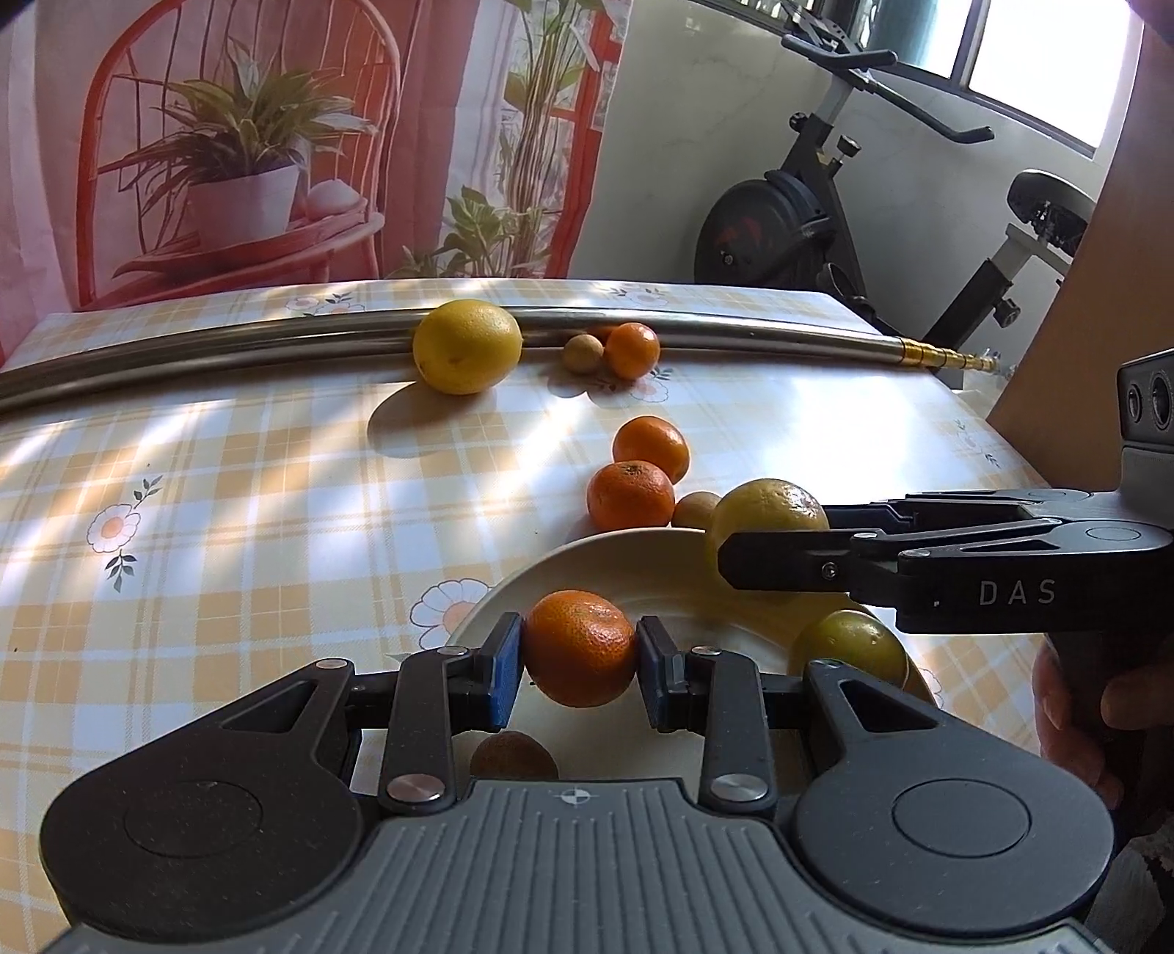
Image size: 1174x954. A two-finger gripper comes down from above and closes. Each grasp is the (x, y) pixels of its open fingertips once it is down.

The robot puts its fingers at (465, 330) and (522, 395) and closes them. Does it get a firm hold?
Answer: Yes

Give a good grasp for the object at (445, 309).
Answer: [[398, 373], [527, 350]]

